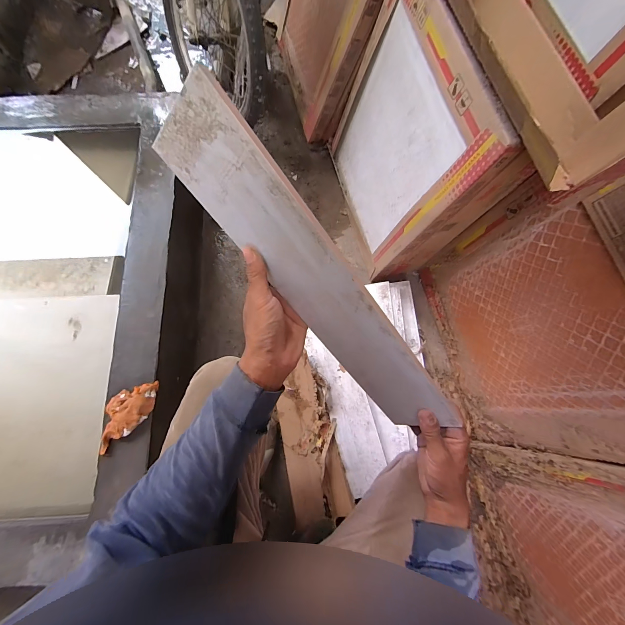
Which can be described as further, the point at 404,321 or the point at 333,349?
the point at 404,321

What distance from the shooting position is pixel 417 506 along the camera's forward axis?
1.470ft

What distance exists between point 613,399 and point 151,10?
82.06 inches

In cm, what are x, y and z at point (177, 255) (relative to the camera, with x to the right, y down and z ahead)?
(-35.9, -15.2, 78.5)

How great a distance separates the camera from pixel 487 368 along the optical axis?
73.4 centimetres

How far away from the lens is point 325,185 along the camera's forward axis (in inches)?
40.71

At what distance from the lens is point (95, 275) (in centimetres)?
80.0

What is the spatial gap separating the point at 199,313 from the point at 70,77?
3.754ft

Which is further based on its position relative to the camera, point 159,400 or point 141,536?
point 159,400

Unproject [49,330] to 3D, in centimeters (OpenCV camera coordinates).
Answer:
(-65.4, 4.4, 73.7)

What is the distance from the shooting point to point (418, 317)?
0.912 meters

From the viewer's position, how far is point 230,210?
315 mm

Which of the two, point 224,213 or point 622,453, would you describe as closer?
point 224,213

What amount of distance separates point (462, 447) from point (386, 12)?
0.916 meters

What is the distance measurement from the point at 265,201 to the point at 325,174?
838 millimetres

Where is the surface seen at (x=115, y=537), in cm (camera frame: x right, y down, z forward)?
(-19.1, 21.9, 28.8)

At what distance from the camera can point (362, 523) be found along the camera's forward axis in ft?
1.575

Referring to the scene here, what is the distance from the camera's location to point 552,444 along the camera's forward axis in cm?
60.1

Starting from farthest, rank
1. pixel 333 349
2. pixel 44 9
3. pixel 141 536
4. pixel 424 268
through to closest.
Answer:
pixel 44 9
pixel 424 268
pixel 333 349
pixel 141 536

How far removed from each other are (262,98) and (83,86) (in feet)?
2.923

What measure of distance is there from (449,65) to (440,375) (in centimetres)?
71.3

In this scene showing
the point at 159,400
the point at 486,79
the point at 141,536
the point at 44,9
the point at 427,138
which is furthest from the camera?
the point at 44,9

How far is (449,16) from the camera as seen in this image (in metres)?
0.522
